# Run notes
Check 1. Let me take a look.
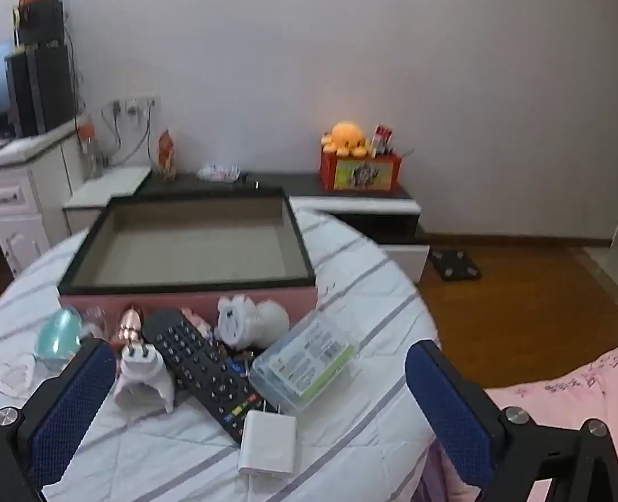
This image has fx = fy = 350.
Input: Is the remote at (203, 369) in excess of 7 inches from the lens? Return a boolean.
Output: true
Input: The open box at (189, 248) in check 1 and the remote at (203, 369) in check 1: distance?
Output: 9.2 inches
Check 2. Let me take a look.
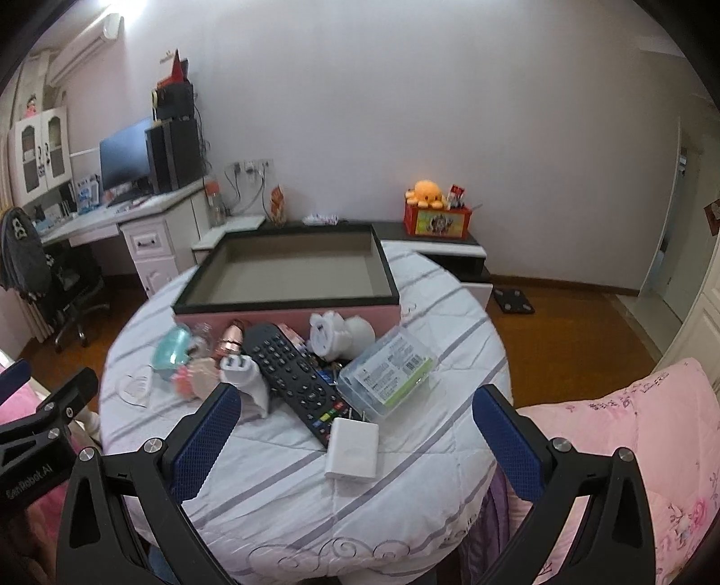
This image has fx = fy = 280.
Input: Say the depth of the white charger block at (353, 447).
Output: 7.9 inches
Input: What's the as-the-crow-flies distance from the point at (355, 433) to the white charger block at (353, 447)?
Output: 0.5 inches
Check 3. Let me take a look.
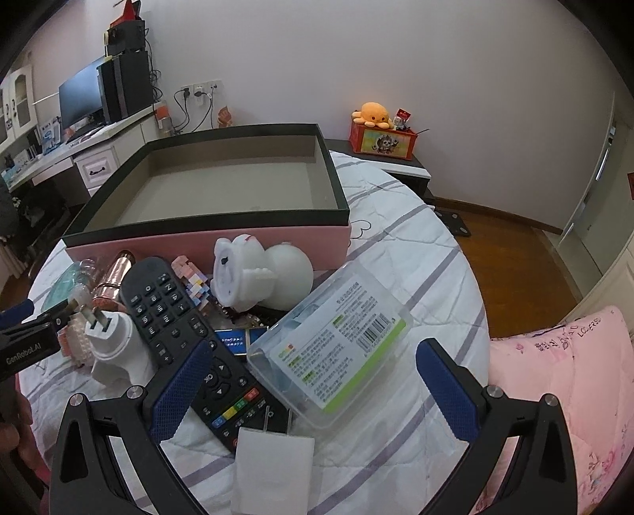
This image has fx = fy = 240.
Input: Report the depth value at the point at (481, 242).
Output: 55.0 inches
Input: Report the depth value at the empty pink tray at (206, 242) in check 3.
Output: 7.0 inches
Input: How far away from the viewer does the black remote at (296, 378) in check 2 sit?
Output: 10.1 inches
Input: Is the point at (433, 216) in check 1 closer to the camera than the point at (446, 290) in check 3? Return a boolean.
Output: false
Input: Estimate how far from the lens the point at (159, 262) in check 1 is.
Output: 17.4 inches
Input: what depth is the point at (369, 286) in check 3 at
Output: 5.7 inches
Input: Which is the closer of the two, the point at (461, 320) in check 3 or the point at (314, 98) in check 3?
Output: the point at (461, 320) in check 3
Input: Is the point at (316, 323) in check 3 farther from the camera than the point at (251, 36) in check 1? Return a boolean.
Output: false
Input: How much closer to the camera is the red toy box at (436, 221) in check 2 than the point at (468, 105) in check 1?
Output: 8.4 inches
